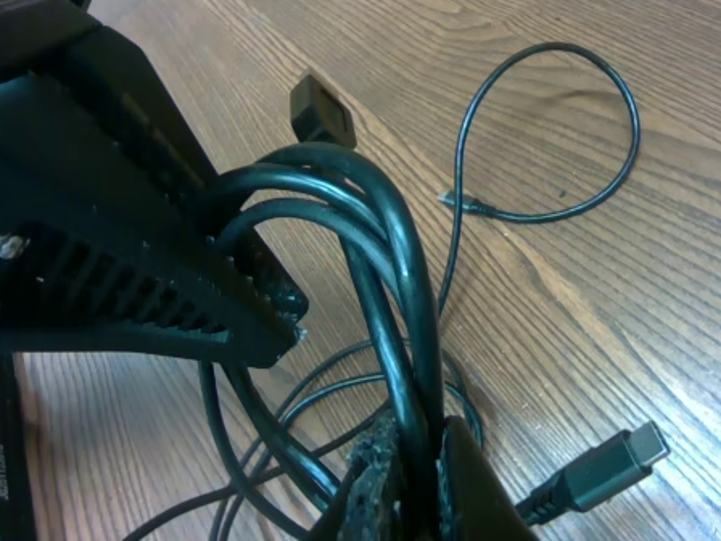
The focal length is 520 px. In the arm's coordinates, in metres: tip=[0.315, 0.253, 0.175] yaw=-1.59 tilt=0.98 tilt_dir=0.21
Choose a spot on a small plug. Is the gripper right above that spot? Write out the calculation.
Small plug: at (612, 466)
Going straight down, the gripper lands at: (561, 504)
Error right in the image ≈ 0.029 m
Error up in the image ≈ -0.001 m
Image right, in the arm's axes = (cos(yaw), sin(yaw)) = (cos(-1.59), sin(-1.59)) = (-0.019, -1.000)
Image up, in the arm's axes = (-sin(yaw), cos(yaw)) = (1.000, -0.019)
Move = error right · image right + error up · image up = 0.029 · (-0.019, -1.000) + (-0.001) · (1.000, -0.019) = (-0.002, -0.029) m
Target = tip + move = (0.315, 0.253) + (-0.002, -0.029) = (0.313, 0.224) m
Distance to move = √((-0.002)² + (-0.029)²) = 0.029 m
Lined up (within 0.02 m)? 0.029 ≥ 0.02, so no
